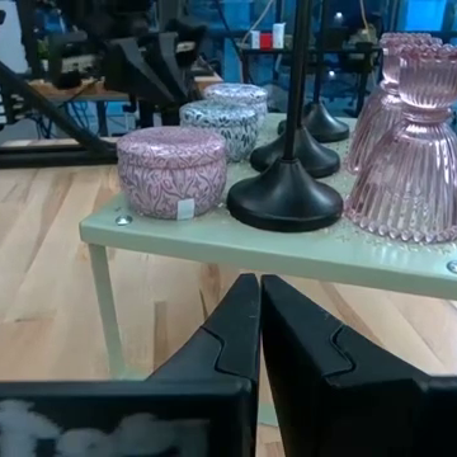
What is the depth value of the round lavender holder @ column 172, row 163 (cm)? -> Looks like 21.1 centimeters.
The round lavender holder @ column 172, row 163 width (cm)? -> My estimate is 5.9 centimeters.
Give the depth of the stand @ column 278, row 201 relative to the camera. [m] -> Somewhere near 0.224 meters.
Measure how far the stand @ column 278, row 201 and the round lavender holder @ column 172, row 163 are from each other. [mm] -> That's roughly 60 millimeters.
